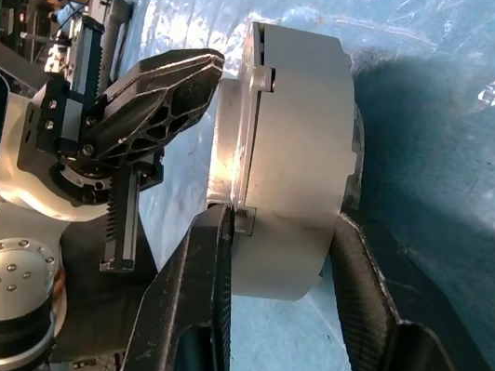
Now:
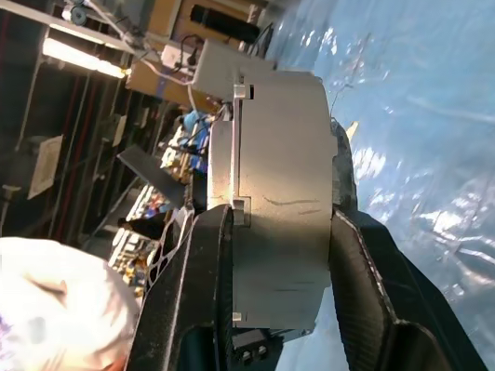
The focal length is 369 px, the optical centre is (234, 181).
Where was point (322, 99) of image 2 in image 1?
moved
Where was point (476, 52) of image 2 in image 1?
out of view
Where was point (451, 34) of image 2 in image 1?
out of view
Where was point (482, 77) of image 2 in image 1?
out of view
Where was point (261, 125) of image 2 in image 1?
moved
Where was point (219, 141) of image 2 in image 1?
moved
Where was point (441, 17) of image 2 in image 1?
out of view
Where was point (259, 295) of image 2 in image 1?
moved
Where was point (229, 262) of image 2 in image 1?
on the gripper
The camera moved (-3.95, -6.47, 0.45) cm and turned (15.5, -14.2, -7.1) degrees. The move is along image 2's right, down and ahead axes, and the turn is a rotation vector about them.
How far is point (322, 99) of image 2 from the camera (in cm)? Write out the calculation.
Same point in image 1: it moved, so can't triangulate
Estimated depth ≈ 9.9 cm
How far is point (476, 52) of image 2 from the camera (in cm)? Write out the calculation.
Same point in image 1: out of view, so can't triangulate
Estimated depth ≈ 23.3 cm
